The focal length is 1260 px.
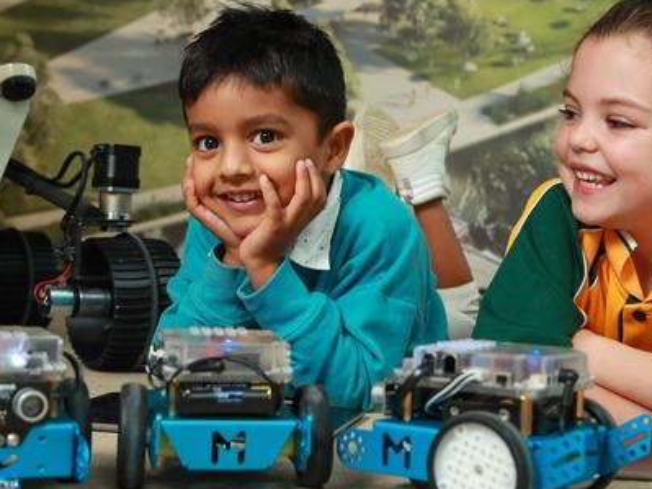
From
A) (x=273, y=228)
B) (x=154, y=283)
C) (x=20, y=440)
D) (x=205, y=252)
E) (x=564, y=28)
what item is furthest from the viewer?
(x=564, y=28)

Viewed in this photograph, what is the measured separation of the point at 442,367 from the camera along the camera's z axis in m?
1.01

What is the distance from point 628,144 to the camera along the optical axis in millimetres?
1314

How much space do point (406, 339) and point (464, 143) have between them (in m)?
2.40

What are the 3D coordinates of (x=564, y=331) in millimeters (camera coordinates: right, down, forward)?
(256, 93, 1340)

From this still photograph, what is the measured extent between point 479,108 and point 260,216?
2511 mm

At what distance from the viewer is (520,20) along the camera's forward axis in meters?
3.75

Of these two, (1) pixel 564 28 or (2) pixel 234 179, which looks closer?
(2) pixel 234 179

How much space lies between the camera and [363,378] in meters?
1.33

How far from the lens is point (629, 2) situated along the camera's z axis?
4.60 feet

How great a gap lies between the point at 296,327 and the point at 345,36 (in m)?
2.56

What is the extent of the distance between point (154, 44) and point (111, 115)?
25 centimetres

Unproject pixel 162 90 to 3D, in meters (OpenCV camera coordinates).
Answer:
(-0.49, -0.46, 3.76)

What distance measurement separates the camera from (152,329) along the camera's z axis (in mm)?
1811

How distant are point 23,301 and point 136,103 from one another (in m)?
1.55

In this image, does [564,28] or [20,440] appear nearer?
[20,440]

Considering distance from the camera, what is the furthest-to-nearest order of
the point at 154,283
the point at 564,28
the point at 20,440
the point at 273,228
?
1. the point at 564,28
2. the point at 154,283
3. the point at 273,228
4. the point at 20,440

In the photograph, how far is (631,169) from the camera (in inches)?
51.7

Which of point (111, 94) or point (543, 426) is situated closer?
point (543, 426)

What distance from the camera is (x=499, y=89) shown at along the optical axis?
3.74m

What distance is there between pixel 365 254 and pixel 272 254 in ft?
0.42

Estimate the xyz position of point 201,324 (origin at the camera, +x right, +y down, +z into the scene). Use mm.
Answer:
(-137, 88, 1394)

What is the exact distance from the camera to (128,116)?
148 inches
